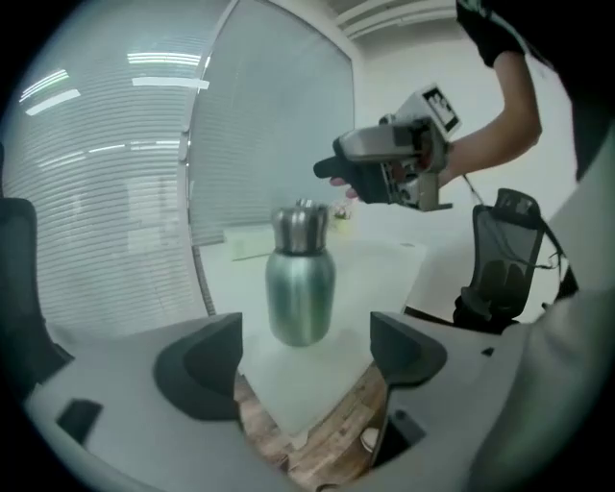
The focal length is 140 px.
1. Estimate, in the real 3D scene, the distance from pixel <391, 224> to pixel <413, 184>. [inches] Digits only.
33.6
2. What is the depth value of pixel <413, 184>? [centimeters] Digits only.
13.9
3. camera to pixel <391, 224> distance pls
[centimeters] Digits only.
87.3
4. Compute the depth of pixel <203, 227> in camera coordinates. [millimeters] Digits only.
468
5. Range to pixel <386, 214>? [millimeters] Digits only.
882
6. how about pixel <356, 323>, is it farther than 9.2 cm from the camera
Yes.
